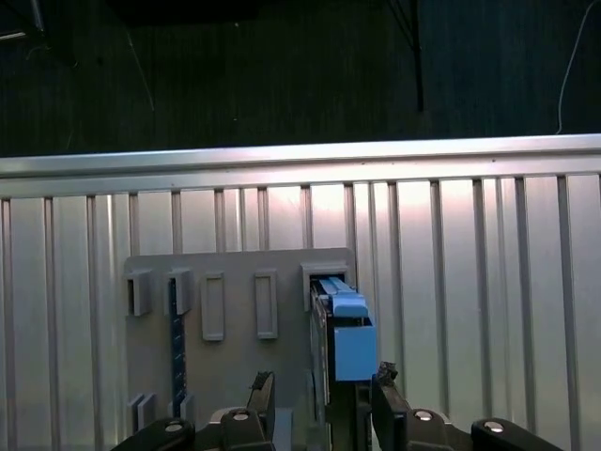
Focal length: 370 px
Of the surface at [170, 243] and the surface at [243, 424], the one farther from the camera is the surface at [170, 243].
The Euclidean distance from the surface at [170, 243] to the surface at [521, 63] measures 1299mm.
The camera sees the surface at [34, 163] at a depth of 336mm.
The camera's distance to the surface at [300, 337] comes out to 328mm.
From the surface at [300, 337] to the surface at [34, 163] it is 290mm.
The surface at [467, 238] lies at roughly 341mm from the camera.
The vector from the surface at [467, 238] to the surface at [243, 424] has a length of 296mm.
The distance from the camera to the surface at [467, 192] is 342mm.
